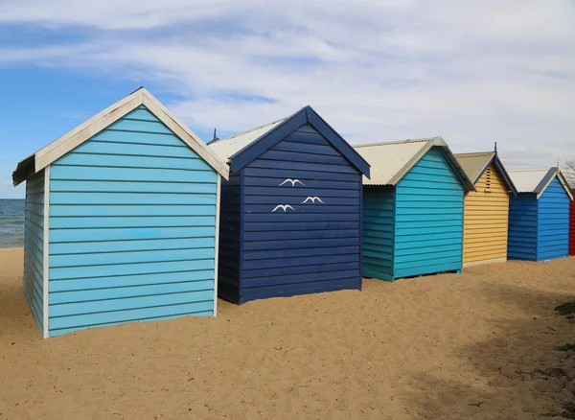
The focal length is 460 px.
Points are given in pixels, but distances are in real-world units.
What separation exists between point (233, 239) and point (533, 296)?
7418 mm

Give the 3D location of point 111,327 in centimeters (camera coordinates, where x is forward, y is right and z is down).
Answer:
(754, -288, 192)

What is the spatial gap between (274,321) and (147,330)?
236cm

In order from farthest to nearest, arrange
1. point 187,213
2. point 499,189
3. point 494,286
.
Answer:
1. point 499,189
2. point 494,286
3. point 187,213

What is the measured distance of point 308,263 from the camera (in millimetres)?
10562

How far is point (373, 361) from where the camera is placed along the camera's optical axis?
694 centimetres

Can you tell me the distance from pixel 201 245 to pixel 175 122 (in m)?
2.27

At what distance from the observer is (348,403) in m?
5.55

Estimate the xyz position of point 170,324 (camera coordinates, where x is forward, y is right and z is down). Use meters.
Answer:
(7.94, -2.03, 1.98)

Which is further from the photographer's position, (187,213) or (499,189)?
(499,189)

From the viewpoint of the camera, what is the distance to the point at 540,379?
6023 mm

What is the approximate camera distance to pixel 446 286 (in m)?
12.4

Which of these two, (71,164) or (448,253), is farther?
(448,253)

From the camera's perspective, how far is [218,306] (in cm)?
970

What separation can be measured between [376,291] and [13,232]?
38.0 meters

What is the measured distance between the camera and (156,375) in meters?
6.15

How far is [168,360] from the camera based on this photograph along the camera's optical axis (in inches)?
262

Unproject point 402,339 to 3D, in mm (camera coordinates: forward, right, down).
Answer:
(7977, 2003, 2252)

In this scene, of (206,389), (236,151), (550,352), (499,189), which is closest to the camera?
(206,389)

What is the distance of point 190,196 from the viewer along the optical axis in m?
8.34

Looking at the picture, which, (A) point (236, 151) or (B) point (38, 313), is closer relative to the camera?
(B) point (38, 313)

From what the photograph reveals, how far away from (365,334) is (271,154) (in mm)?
4224

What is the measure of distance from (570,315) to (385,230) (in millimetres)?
5118
